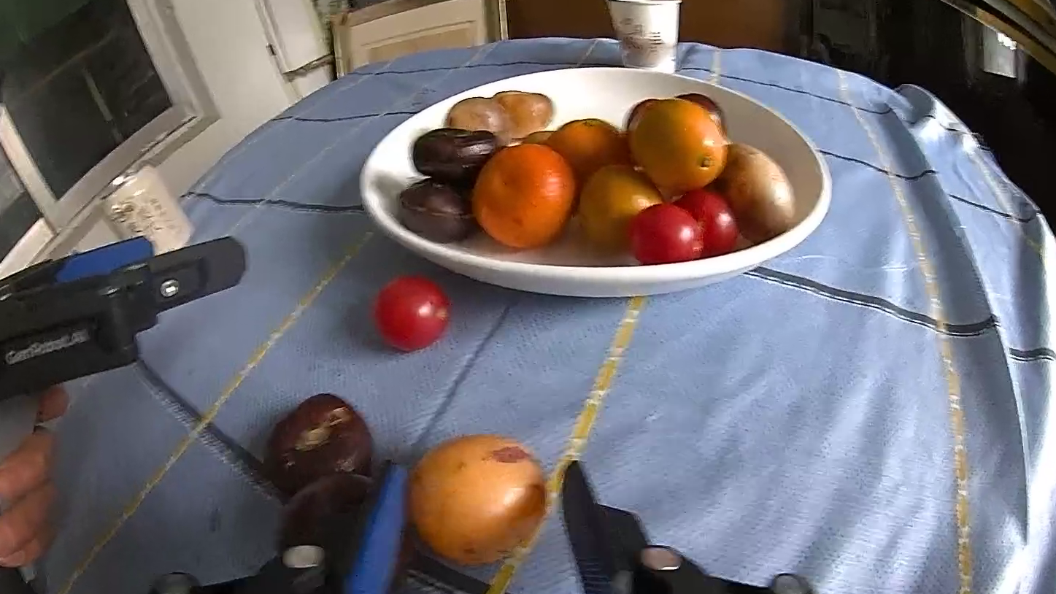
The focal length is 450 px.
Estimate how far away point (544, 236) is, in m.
0.182
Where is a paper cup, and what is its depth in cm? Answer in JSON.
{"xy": [646, 21], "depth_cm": 32.0}
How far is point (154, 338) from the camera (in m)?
0.250
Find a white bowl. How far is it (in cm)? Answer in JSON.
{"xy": [568, 268], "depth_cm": 14.4}
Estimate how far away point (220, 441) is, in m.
0.178
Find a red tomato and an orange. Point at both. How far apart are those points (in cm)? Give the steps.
Red tomato: pixel (410, 311), depth ≈ 17.0 cm
Orange: pixel (524, 193), depth ≈ 17.2 cm
Difference in the image plane ≈ 6.6 cm
Depth difference = 17.2 - 17.0 = 0.2 cm
Distance = sqrt(difference in the image plane^2 + depth difference^2) = sqrt(6.6^2 + 0.2^2) = 6.6 cm
